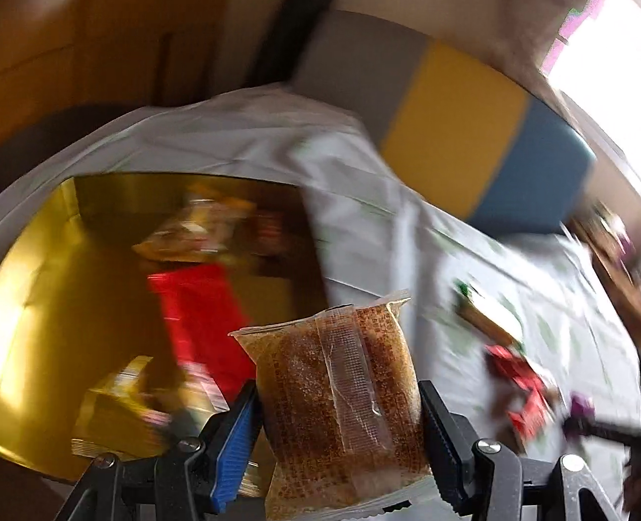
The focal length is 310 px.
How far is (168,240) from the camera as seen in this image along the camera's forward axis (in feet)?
0.830

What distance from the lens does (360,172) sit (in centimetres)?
49.9

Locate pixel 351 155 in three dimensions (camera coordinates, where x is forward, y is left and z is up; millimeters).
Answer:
(536, -54, 194)

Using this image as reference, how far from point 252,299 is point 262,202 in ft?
0.370

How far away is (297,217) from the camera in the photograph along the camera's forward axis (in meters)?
0.310

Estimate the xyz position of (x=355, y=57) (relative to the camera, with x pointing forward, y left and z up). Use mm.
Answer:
(846, -100, 677)

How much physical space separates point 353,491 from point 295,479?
2.0 cm

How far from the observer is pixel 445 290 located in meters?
0.343

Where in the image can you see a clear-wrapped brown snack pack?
(339, 403)

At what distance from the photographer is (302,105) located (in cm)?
76.2

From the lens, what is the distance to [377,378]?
0.094 m

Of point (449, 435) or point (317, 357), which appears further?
point (317, 357)

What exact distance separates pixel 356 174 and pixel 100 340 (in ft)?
1.403

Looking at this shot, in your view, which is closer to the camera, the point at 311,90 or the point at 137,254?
the point at 137,254

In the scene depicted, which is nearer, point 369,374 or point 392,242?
point 369,374

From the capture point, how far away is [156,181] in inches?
10.98

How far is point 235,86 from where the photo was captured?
1.231 m

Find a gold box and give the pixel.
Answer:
(37,314)
